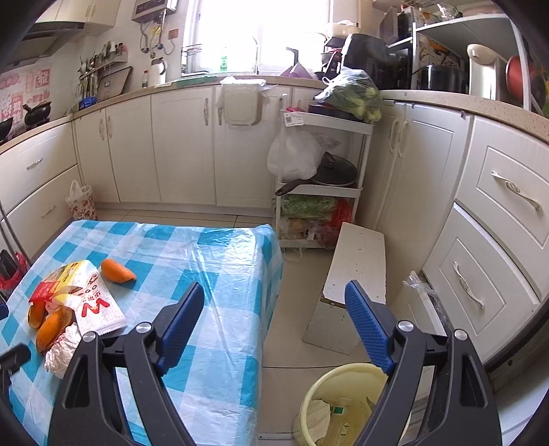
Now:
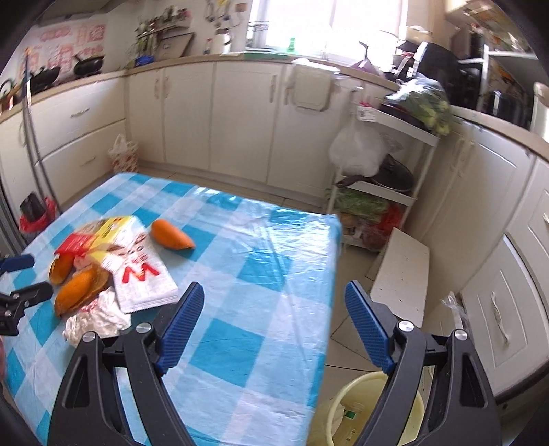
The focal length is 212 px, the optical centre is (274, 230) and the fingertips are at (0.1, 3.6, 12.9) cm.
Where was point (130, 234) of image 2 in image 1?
[85, 276]
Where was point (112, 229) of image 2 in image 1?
[70, 273]
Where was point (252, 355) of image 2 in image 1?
[187, 363]
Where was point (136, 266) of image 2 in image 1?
[92, 301]
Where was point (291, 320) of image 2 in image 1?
[217, 329]
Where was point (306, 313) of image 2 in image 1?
[231, 321]
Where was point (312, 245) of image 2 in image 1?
[237, 258]
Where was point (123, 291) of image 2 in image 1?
[82, 323]
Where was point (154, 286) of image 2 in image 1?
[106, 316]
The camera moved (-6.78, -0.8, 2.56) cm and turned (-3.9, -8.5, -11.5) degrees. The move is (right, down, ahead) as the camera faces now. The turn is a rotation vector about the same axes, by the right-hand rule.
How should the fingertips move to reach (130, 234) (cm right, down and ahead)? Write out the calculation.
In image 1: (85, 276)
Lens distortion: too large to triangulate
Depth ≈ 24.8 cm
Right of the camera ≈ -20.2 cm
Down from the camera ≈ 0.6 cm
From the fingertips = (right, down, depth) − fingertips = (-20.2, 0.6, 24.8) − (0.1, 3.6, 12.9) = (-20.3, -3.0, 11.9) cm
Would closing now pinch that exact spot? no
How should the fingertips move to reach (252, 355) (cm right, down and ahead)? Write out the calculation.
In image 1: (187, 363)
Lens distortion: too large to triangulate
Depth ≈ 17.0 cm
Right of the camera ≈ -2.0 cm
Down from the camera ≈ 11.6 cm
From the fingertips = (right, down, depth) − fingertips = (-2.0, 11.6, 17.0) − (0.1, 3.6, 12.9) = (-2.1, 8.0, 4.1) cm
Would closing now pinch that exact spot? no
